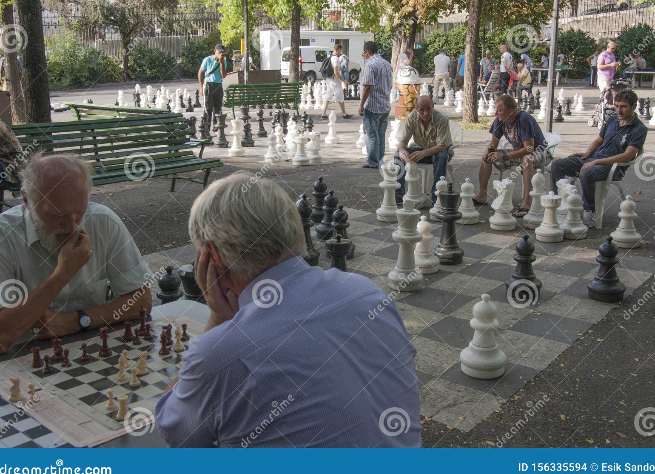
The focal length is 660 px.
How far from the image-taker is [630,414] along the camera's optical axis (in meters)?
3.06

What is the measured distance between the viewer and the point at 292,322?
4.93ft

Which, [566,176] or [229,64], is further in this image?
[229,64]

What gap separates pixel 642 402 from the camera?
3.16m

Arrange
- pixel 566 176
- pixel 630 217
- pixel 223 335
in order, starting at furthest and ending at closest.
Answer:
pixel 566 176 → pixel 630 217 → pixel 223 335

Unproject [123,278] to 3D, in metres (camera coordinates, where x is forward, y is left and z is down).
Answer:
(2.82, 0.87, 0.18)

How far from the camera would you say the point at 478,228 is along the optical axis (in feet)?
20.8

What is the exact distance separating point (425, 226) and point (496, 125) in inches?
99.7

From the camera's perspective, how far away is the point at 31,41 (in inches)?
313

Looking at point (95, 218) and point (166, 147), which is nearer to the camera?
point (95, 218)

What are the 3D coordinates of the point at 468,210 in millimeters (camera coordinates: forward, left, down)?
(6431, -1384, -261)

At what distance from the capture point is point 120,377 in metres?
2.06

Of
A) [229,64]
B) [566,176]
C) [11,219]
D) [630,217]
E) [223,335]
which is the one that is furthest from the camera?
[229,64]

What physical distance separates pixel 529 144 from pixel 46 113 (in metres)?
5.92

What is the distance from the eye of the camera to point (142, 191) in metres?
8.02

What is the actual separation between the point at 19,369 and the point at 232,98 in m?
11.7

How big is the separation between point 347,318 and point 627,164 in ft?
17.6

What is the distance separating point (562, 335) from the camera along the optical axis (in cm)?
394

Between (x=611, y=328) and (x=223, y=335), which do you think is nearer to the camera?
(x=223, y=335)

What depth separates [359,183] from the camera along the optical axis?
27.0 feet

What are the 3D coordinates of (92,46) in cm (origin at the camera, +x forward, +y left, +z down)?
(3155, 1126, -914)

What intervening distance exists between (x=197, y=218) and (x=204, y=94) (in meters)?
10.8

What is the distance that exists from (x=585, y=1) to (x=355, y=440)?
39.3 meters
